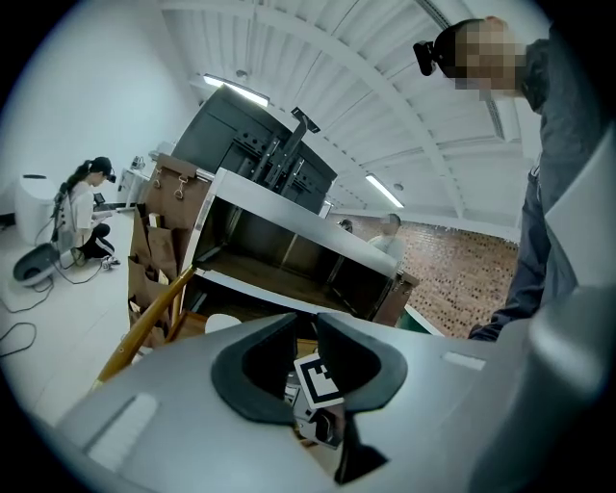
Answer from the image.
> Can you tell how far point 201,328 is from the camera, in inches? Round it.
Roughly 13 inches.
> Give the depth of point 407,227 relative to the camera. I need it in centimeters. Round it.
Roughly 340 centimeters.
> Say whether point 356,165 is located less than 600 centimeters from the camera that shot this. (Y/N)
Y.
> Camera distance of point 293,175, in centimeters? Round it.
Roughly 94 centimeters.
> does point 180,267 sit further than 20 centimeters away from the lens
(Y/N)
Y.
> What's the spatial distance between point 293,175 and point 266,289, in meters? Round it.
Roughly 0.78 meters.
